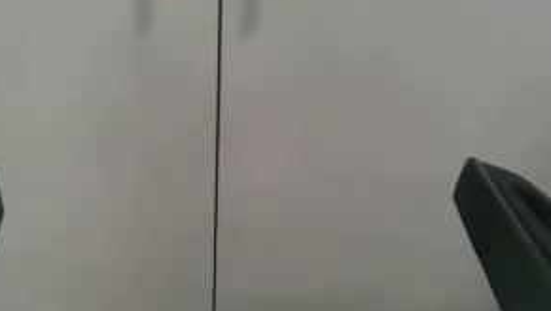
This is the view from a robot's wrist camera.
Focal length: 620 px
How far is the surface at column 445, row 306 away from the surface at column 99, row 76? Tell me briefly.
Straight line: 47.5cm.
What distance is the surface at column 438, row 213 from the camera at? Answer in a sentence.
It's 62.8cm away.
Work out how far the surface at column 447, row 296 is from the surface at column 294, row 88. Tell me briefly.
Around 34.3cm, point to point.
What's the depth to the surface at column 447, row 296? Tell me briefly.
Looks like 71.6cm.
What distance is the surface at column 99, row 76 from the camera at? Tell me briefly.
48.5cm, roughly.
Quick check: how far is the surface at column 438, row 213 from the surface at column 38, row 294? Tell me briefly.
Close to 43.2cm.
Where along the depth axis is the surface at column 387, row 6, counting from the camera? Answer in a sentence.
The surface at column 387, row 6 sits about 48.2cm away.
